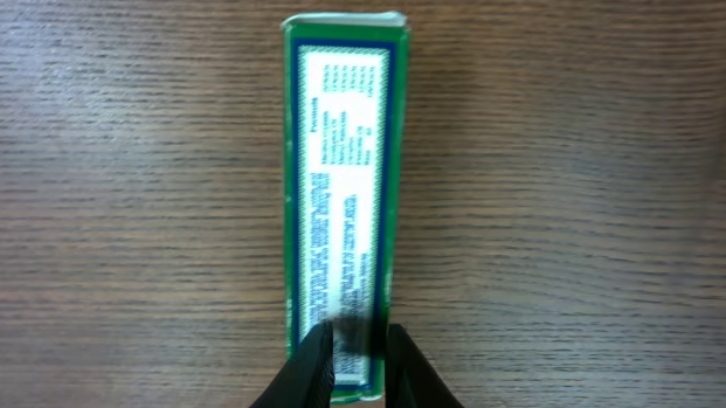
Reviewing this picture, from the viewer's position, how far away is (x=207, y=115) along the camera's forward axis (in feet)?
0.363

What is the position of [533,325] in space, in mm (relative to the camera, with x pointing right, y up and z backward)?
(59, -42, -132)

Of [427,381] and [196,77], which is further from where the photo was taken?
[196,77]

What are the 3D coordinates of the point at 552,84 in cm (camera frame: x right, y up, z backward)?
(5.6, 3.5, -11.2)

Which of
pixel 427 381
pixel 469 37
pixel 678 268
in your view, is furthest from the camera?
pixel 678 268

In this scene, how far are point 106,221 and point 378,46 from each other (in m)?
0.100

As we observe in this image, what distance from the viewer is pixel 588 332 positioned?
0.133m

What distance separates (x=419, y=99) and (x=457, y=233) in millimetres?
44

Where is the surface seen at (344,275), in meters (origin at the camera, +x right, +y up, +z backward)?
(-0.005, -0.017, -0.092)

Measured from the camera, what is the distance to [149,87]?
108 millimetres

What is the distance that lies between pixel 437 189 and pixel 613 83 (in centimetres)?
6.0

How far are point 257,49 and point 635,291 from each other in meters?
0.145

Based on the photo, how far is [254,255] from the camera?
0.122m

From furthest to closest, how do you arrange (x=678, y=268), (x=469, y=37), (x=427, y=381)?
(x=678, y=268) → (x=469, y=37) → (x=427, y=381)

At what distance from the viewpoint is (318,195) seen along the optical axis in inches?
3.37

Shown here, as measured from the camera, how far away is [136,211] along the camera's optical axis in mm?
117

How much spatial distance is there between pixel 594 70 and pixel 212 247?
0.128 m

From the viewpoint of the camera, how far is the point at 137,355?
129 millimetres

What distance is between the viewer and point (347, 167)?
0.084 m

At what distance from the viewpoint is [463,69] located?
110 mm

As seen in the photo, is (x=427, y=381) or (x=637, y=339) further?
(x=637, y=339)

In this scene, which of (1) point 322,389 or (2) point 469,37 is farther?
(2) point 469,37

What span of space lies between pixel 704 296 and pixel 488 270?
0.077m
